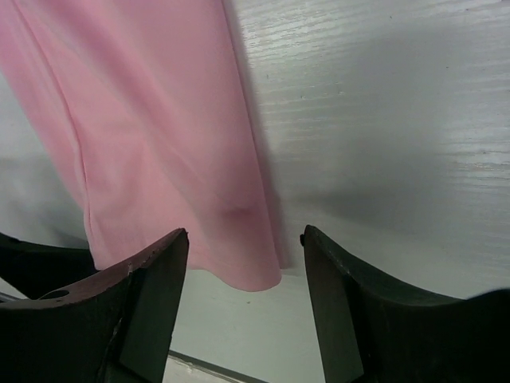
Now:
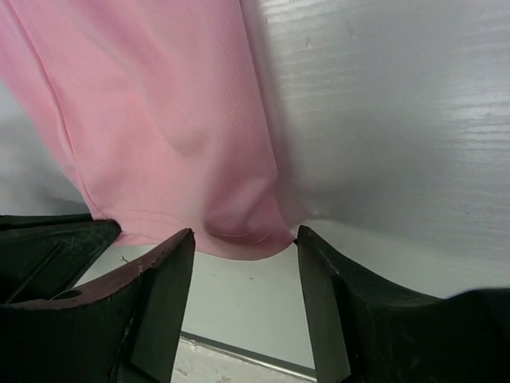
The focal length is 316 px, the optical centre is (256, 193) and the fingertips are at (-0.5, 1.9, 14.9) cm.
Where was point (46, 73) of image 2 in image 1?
[70, 113]
